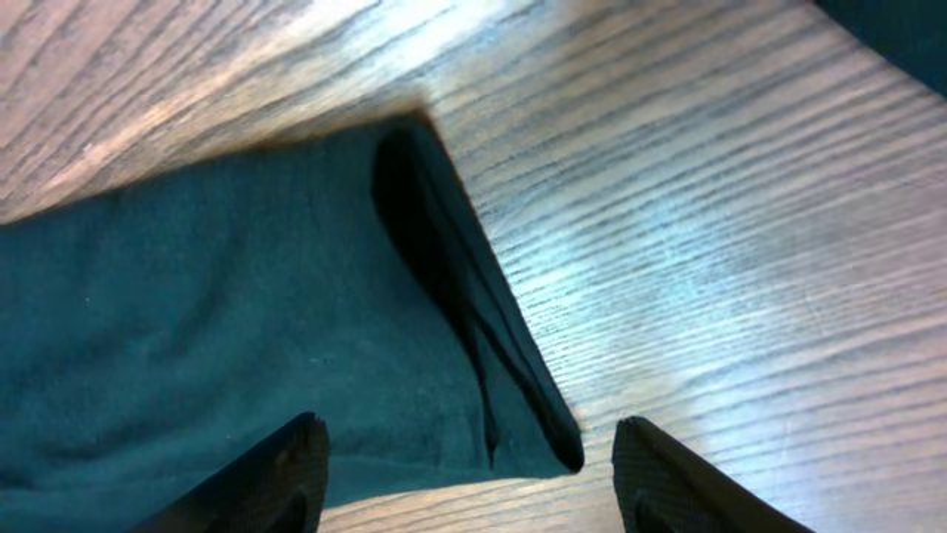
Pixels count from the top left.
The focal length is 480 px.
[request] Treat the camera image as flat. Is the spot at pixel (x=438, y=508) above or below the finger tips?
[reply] The spot at pixel (x=438, y=508) appears below the finger tips in the camera image.
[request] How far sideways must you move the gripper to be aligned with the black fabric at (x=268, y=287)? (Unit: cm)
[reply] Something like 7.4 centimetres to the left.
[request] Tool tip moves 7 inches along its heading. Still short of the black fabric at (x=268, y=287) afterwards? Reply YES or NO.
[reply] NO
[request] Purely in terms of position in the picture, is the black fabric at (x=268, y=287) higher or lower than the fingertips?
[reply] The black fabric at (x=268, y=287) is higher in the picture.
